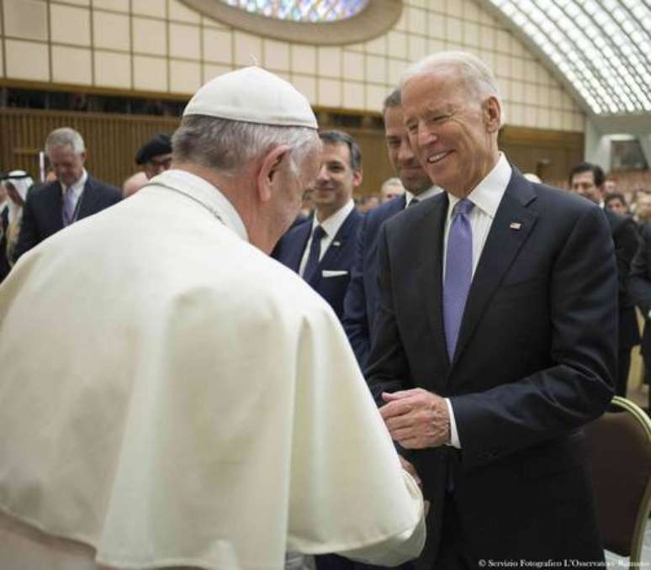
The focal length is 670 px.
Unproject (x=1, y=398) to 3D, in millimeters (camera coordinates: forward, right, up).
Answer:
(1215, -591, -208)

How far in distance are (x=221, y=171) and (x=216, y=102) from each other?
16 cm

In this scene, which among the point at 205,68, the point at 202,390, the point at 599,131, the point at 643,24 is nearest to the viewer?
the point at 202,390

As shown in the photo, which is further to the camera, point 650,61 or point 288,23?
point 650,61

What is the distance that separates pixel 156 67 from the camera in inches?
613

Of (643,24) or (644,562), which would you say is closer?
(644,562)

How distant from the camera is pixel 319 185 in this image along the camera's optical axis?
3348mm

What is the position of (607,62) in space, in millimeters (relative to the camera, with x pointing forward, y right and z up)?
(24641, 10438, 8229)

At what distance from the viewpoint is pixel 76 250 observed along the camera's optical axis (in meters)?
1.23

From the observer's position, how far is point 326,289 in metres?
3.22

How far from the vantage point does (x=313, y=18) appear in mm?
18719

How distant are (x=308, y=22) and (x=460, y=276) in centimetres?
1811

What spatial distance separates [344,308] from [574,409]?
146cm

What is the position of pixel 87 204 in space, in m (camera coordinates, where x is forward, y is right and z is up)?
(4.62, -1.65, 0.56)

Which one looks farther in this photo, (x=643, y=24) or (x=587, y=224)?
(x=643, y=24)

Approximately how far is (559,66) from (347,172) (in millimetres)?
24308

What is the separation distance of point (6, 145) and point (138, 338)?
1454cm

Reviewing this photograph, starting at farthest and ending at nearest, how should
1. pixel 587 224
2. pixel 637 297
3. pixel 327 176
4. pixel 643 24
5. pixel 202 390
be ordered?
pixel 643 24, pixel 637 297, pixel 327 176, pixel 587 224, pixel 202 390

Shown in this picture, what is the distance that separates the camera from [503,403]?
159 cm

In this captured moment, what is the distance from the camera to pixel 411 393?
1.63m

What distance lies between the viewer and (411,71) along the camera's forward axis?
1.83 metres

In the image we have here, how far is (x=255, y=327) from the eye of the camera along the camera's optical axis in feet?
3.47

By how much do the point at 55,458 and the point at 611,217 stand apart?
4.18 m
